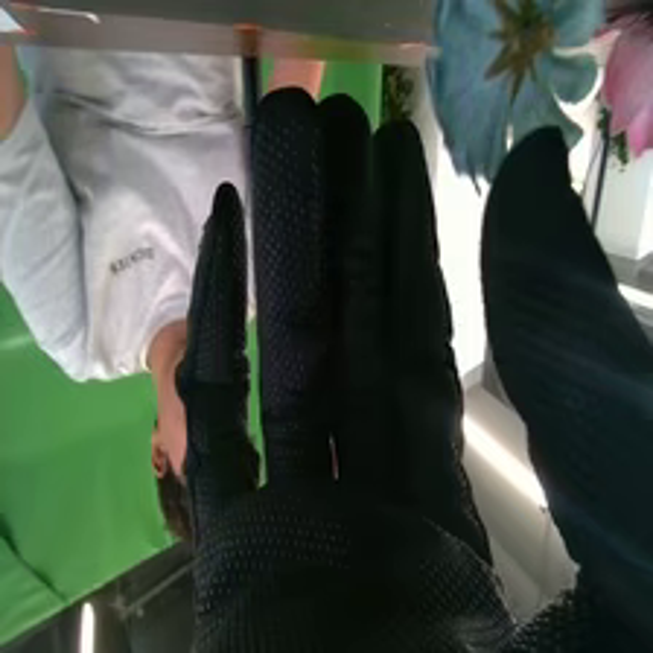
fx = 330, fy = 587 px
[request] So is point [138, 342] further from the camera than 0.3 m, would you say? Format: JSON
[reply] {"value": true}
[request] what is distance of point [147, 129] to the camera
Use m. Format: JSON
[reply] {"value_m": 0.563}
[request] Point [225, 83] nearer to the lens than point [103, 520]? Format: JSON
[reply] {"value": true}
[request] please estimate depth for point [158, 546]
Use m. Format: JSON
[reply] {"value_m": 1.290}
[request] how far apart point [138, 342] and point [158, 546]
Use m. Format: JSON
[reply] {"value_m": 0.871}
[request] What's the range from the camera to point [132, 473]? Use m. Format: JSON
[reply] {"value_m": 1.190}
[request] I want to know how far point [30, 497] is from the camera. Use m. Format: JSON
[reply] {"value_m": 1.034}
